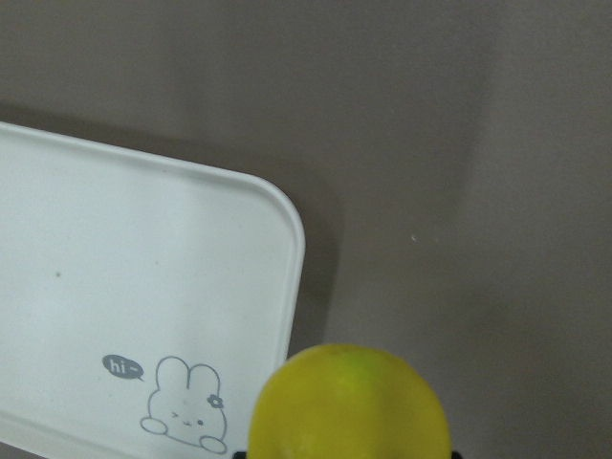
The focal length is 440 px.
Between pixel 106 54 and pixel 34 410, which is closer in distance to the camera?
pixel 106 54

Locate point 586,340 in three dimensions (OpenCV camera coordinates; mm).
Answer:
(137, 55, 216)

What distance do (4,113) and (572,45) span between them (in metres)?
0.291

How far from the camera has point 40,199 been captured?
10.22 inches

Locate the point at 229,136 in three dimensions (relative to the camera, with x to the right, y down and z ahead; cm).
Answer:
(-3.9, -4.7, 22.6)

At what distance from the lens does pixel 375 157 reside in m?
0.213

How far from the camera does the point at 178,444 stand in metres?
0.288

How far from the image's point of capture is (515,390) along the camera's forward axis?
0.231m

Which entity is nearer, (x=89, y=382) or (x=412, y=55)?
(x=412, y=55)

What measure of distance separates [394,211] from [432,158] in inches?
1.23

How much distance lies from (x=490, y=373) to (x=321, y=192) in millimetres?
129

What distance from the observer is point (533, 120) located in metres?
0.194

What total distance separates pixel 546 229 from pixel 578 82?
0.215 feet

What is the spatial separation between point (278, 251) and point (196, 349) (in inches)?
3.30

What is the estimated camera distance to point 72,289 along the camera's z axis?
10.73 inches

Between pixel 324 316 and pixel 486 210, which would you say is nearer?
pixel 486 210

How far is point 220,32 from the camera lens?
0.212m

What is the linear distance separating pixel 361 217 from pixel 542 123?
91 mm

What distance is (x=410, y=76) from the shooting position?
0.200 meters

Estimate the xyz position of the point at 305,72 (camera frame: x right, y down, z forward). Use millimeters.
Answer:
(-1, -74, 209)

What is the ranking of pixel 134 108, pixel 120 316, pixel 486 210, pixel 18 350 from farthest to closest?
1. pixel 18 350
2. pixel 120 316
3. pixel 134 108
4. pixel 486 210

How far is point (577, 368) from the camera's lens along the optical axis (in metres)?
0.220

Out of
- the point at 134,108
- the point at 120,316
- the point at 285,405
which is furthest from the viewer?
the point at 120,316
